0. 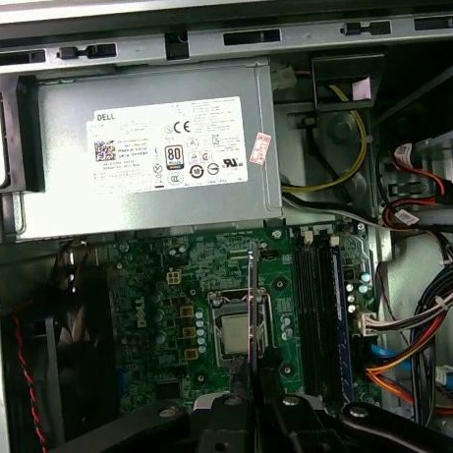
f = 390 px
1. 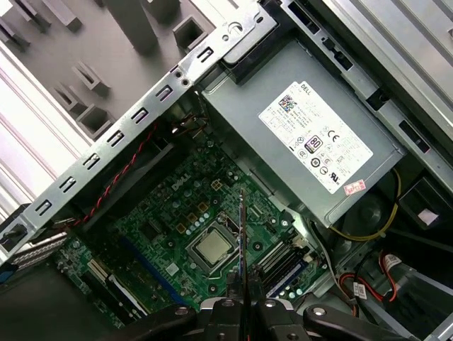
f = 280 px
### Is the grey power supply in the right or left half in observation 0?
left

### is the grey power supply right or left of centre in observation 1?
right

